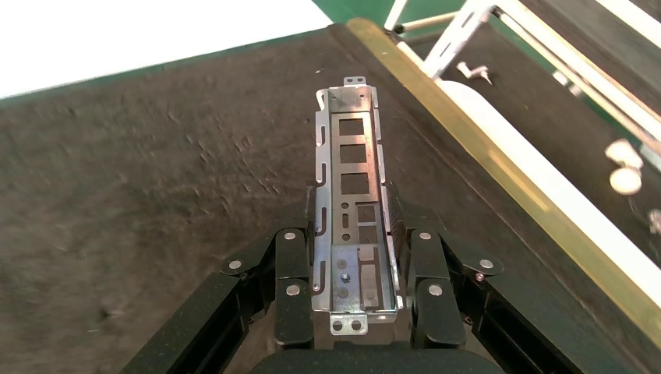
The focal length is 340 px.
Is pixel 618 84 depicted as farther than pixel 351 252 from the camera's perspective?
Yes

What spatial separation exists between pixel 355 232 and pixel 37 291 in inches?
6.61

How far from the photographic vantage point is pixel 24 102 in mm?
224

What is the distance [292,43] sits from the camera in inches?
13.53

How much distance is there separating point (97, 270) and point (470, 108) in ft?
1.47

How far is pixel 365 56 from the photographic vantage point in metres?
0.36

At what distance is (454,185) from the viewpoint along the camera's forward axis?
12.29 inches

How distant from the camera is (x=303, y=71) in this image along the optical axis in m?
0.33

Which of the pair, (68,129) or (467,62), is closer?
(68,129)

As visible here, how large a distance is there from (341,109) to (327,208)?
61mm

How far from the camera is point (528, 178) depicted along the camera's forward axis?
1.141 feet

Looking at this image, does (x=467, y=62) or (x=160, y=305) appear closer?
(x=160, y=305)

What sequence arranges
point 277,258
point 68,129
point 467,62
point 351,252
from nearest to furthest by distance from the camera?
point 277,258 → point 351,252 → point 68,129 → point 467,62

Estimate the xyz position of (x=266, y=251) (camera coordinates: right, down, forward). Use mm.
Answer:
(-22, 21, 116)

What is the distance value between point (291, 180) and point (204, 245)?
81mm

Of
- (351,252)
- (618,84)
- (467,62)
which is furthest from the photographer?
(467,62)

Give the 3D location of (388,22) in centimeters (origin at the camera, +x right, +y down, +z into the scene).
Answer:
(19.1, -56.3, 112.8)

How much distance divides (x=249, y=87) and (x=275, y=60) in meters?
0.05

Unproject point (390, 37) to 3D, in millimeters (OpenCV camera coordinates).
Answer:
(68, -178, 391)

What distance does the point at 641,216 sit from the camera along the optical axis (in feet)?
3.76

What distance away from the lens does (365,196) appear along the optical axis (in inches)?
6.25

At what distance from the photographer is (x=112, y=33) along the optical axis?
33.5cm

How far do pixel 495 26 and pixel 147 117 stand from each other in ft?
5.35
